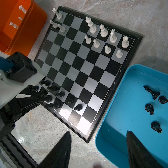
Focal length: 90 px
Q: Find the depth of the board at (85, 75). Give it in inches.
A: 10.2 in.
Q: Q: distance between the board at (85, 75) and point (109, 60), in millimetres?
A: 76 mm.
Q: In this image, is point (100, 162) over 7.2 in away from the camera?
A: Yes.
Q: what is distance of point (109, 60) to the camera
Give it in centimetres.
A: 23.4 cm.
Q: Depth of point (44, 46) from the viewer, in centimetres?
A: 33.0 cm.
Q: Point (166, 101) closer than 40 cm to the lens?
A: Yes.
